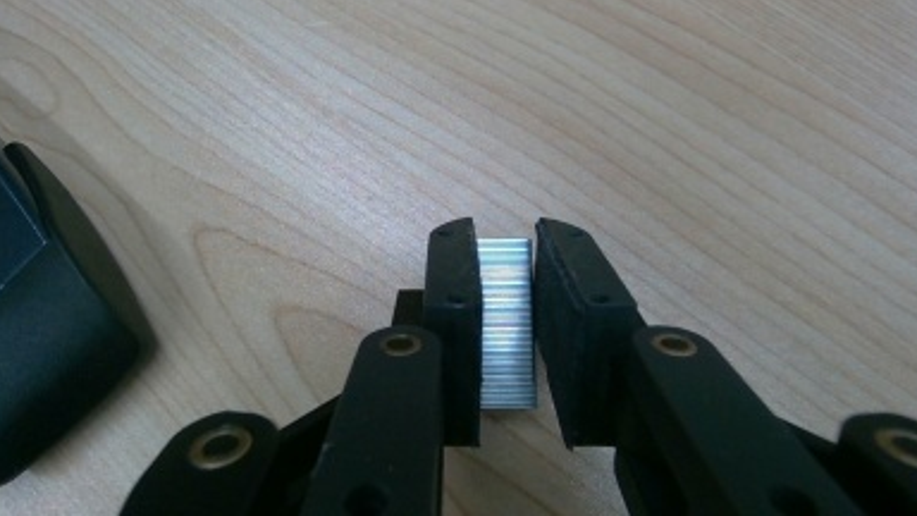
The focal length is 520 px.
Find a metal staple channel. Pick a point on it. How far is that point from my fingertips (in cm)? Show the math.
Where the fingertips would meet: at (500, 259), depth: about 11.2 cm
Metal staple channel: at (507, 390), depth: about 9.5 cm
Forward = object depth - fingertip depth = 9.5 - 11.2 = -1.7 cm
Right of the fingertips: about 0.0 cm
Down from the fingertips: about 2.3 cm
Total distance = sqrt(forward^2 + right^2 + down^2) = sqrt((-1.7)^2 + 0.0^2 + 2.3^2) = 2.9 cm
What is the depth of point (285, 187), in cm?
12.6
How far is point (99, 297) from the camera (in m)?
0.103
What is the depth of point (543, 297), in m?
0.094
